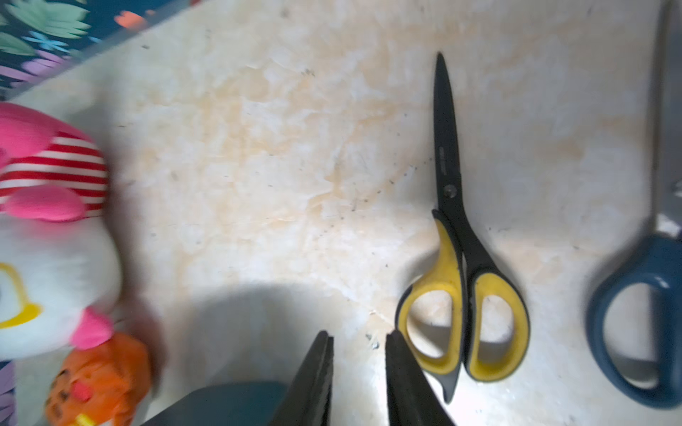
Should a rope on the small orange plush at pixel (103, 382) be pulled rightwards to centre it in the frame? yes
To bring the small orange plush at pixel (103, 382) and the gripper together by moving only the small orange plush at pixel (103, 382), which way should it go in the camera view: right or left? right
